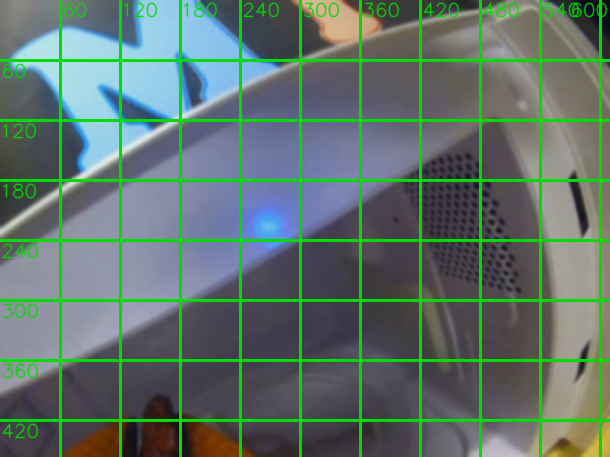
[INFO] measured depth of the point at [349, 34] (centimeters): 56.1
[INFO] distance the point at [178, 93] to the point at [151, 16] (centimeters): 19.1
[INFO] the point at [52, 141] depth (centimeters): 39.3
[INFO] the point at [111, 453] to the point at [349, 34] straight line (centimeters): 69.2
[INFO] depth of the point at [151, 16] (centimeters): 45.9
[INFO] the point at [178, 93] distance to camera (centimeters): 45.3
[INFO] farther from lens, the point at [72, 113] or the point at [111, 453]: point at [72, 113]
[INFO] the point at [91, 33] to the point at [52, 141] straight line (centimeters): 22.7
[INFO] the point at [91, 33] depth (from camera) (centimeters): 42.6
